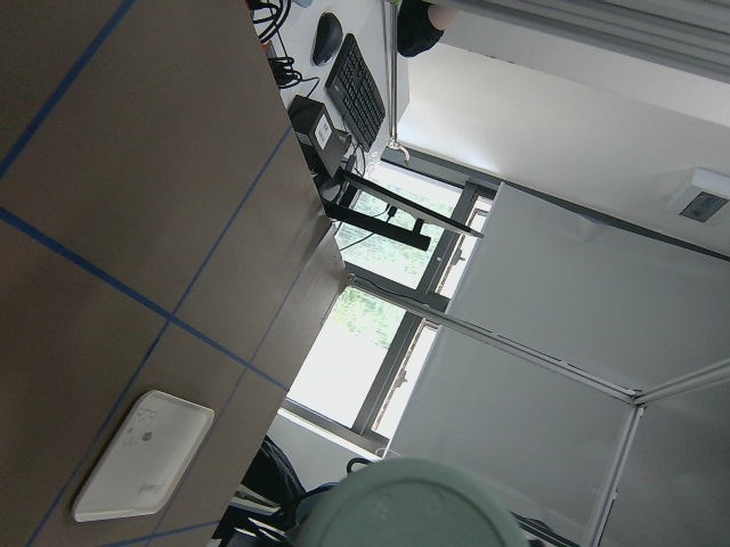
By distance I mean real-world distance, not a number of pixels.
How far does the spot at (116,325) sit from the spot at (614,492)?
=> 1.30 m
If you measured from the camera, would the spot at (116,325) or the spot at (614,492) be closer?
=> the spot at (116,325)
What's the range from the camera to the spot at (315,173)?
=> 1.32 m
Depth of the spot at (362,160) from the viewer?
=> 1.66 m
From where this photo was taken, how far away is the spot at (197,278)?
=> 0.87 m
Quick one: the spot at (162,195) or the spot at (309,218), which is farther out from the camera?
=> the spot at (309,218)
